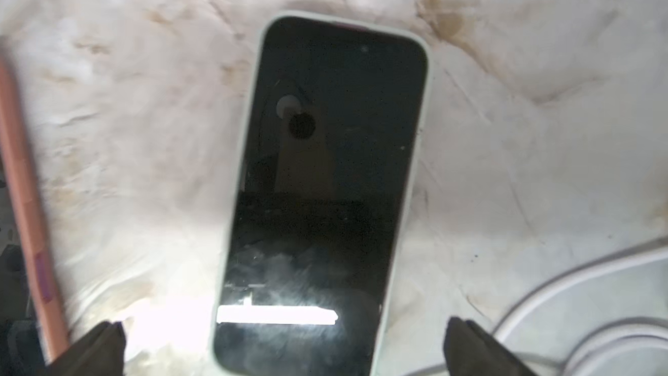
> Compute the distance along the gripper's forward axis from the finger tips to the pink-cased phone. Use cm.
about 6.1 cm
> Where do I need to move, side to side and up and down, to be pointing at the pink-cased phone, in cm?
left by 11.7 cm and up by 1.7 cm
